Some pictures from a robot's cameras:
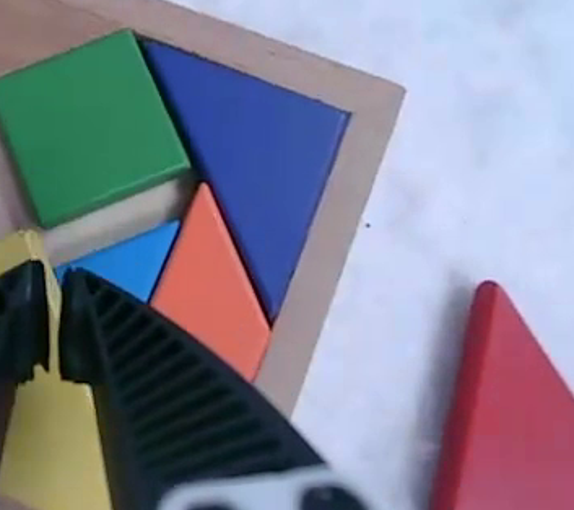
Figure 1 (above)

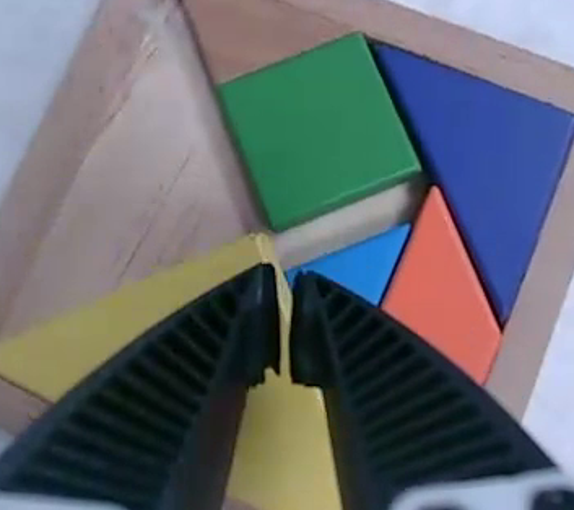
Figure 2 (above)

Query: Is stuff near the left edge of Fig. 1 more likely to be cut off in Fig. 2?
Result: No
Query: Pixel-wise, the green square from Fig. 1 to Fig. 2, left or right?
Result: Right
